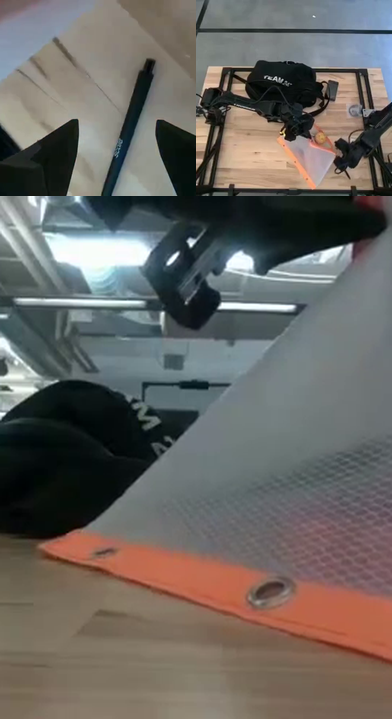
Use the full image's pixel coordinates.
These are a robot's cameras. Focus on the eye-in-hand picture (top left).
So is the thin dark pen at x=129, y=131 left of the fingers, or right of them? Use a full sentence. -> From the hand's current position, the thin dark pen at x=129, y=131 is to the right.
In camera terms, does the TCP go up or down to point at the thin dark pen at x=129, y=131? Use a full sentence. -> To aim directly at the thin dark pen at x=129, y=131, the end effector must shift, in its own camera frame, down.
